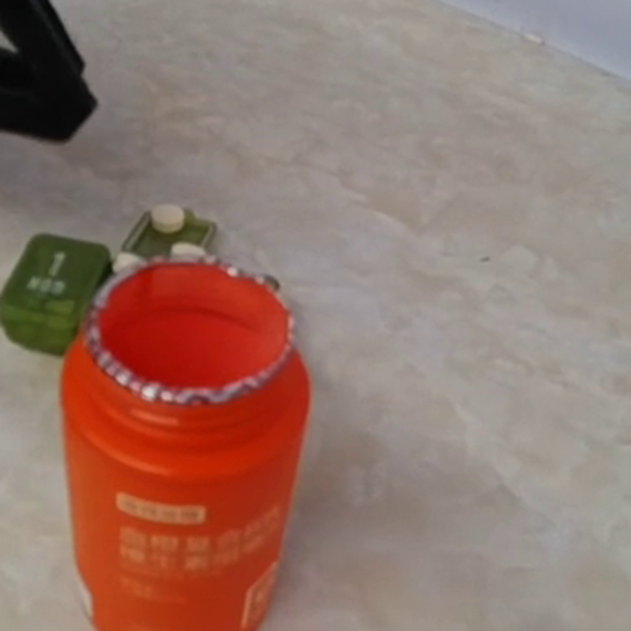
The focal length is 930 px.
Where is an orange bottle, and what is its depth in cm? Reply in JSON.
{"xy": [208, 420], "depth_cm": 17.2}
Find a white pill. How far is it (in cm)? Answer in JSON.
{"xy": [168, 219], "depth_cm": 34.5}
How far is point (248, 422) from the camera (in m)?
0.177
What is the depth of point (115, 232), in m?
0.357
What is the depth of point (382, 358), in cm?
32.8
